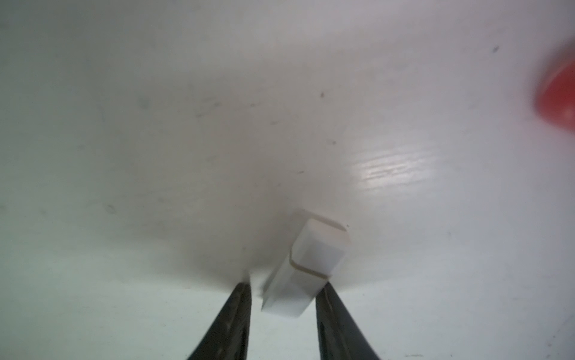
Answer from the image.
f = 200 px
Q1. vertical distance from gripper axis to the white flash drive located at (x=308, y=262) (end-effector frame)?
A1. Nudge it 2.8 centimetres up.

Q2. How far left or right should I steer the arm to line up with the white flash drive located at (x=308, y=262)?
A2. I'd say 0.8 centimetres to the right.

